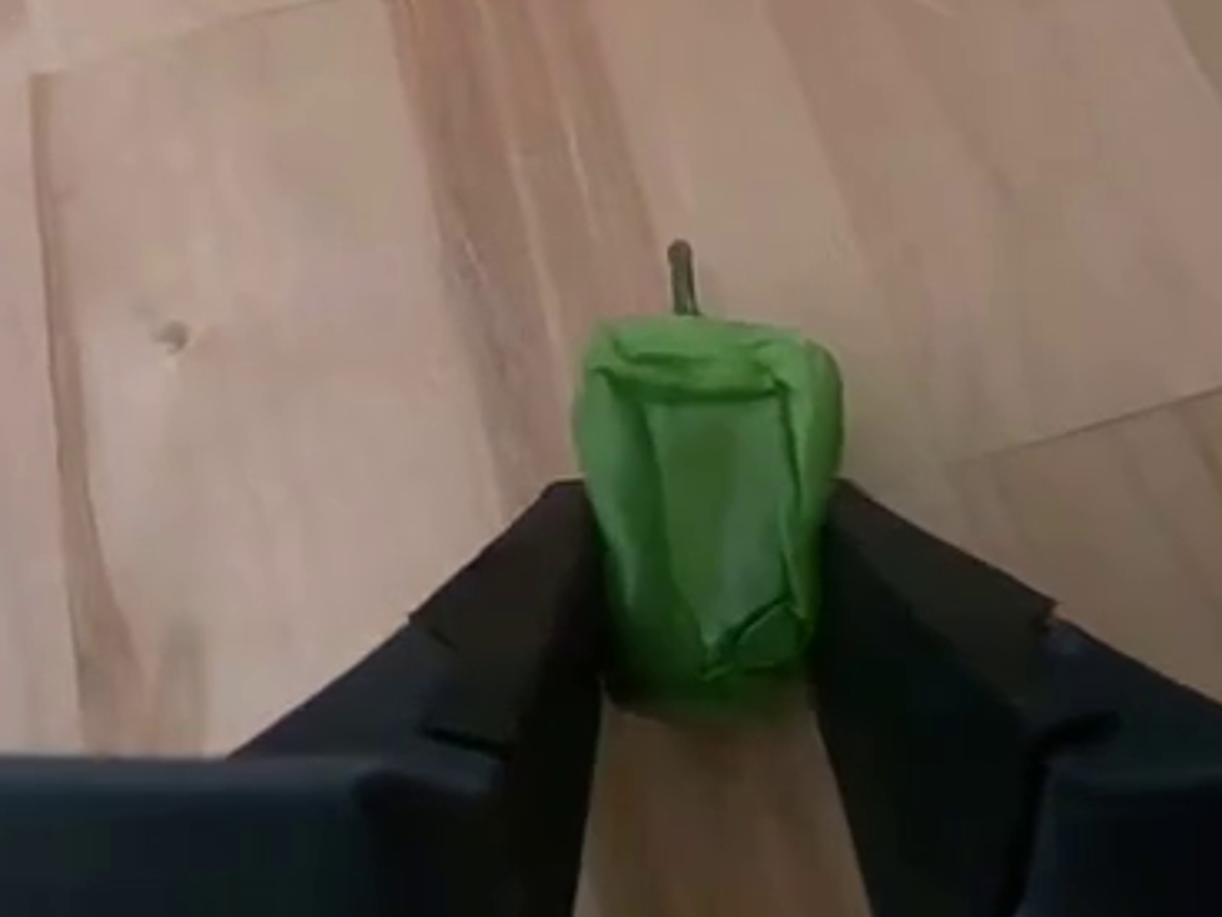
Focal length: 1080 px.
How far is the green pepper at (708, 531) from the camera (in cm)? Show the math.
Actual size ≈ 3.5 cm
Opposite edges: (708, 320), (708, 709)
Size in the image = 709 - 320 = 389 px
Depth = focal length × actual size / size in the image = 1080 × 3.5 / 389 = 9.7 cm
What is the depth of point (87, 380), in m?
0.123
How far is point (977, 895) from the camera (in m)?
0.066
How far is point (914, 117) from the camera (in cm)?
12.9
